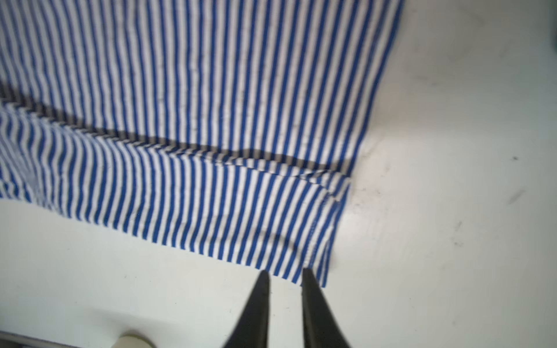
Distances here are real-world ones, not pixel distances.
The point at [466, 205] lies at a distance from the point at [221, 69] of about 22 centimeters.
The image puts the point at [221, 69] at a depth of 14 centimeters.
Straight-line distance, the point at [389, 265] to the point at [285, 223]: 11 centimeters.
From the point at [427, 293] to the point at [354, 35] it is 23 centimeters.
